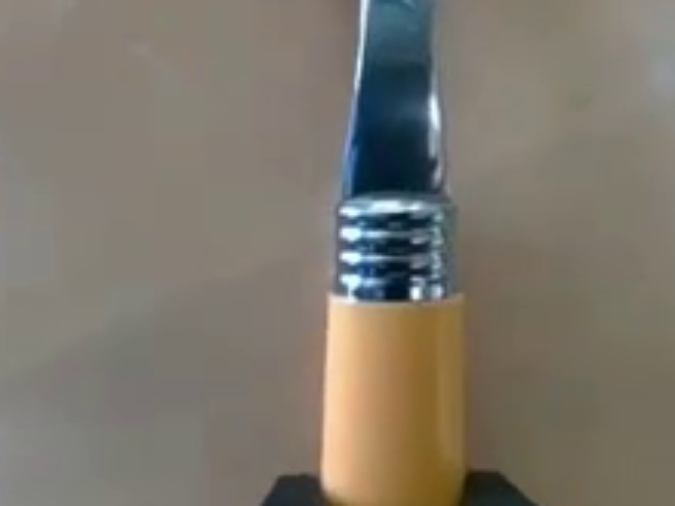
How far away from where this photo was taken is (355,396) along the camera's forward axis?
3.75 inches

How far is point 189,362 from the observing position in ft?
0.349

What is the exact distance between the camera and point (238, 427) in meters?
0.108

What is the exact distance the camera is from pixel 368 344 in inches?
3.74

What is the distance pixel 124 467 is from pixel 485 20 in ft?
0.199

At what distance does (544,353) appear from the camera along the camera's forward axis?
10.9 cm

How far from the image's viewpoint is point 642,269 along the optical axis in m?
0.109

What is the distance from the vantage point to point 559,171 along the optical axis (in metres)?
0.106

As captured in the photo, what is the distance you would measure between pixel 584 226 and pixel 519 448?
2.5cm

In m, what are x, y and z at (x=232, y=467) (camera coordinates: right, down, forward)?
(-0.012, 0.024, 0.108)

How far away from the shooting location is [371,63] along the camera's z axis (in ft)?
0.315

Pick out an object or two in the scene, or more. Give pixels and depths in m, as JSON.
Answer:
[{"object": "spoon", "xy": [392, 155], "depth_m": 0.096}]

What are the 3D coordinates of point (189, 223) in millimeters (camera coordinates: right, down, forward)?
(-15, -3, 104)

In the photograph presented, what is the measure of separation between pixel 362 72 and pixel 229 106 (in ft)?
0.049
